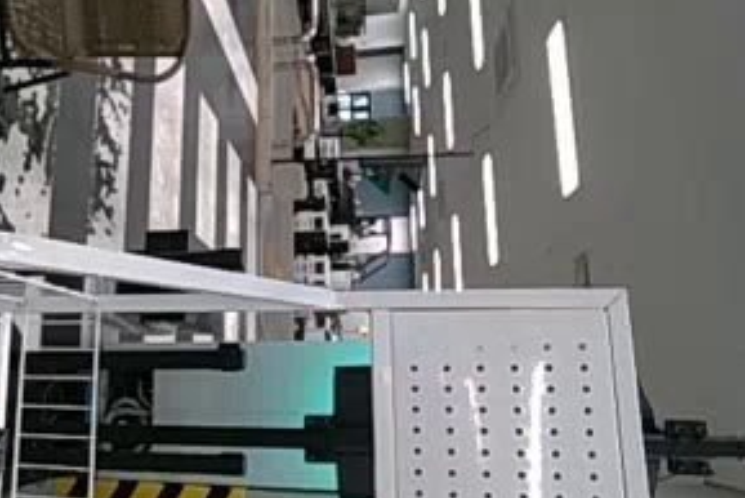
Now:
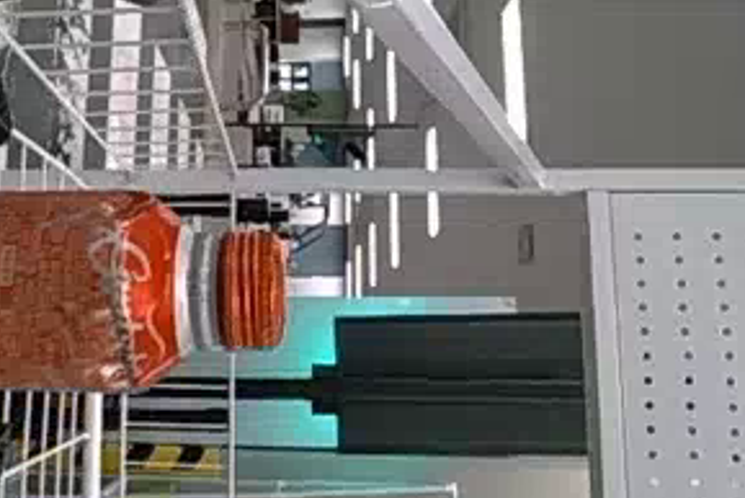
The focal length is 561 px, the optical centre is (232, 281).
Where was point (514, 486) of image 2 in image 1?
out of view
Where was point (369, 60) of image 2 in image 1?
[428, 86]
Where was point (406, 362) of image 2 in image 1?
hidden
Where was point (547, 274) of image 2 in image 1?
hidden
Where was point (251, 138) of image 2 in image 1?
[304, 174]
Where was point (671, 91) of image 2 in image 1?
[719, 116]
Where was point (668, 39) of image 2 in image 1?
[713, 62]
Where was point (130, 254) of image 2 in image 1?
out of view
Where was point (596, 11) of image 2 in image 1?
[640, 35]
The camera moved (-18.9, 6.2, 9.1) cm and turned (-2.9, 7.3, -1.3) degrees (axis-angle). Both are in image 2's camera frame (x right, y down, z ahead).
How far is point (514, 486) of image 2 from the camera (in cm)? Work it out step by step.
Match in image 1: out of view, so can't triangulate
Depth by eye ~ 189.2 cm
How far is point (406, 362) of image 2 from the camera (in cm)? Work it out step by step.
Match in image 1: hidden, so can't triangulate
Depth by eye ~ 130.9 cm
